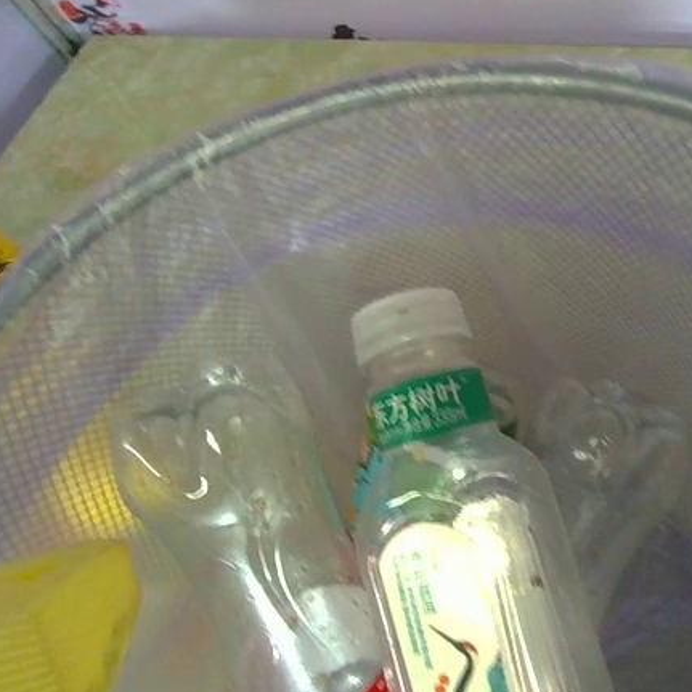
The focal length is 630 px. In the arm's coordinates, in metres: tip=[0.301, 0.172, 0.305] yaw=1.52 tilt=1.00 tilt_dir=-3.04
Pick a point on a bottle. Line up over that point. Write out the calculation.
Bottle: at (464, 553)
Going straight down, the gripper lands at: (529, 622)
Error right in the picture ~ -0.016 m
Error up in the picture ~ 0.018 m
Picture right, in the arm's axes = (cos(yaw), sin(yaw)) = (cos(1.52), sin(1.52)) = (0.051, 0.999)
Picture up, in the arm's axes = (-sin(yaw), cos(yaw)) = (-0.999, 0.051)
Move = error right * picture right + error up * picture up = -0.016 * (0.051, 0.999) + 0.018 * (-0.999, 0.051) = (-0.019, -0.015) m
New position = tip + move = (0.301, 0.172) + (-0.019, -0.015) = (0.282, 0.157) m
Distance to move = sqrt((-0.019)**2 + (-0.015)**2) = 0.024 m
Lined up to begin with (within 0.02 m)? 0.024 >= 0.02, so no
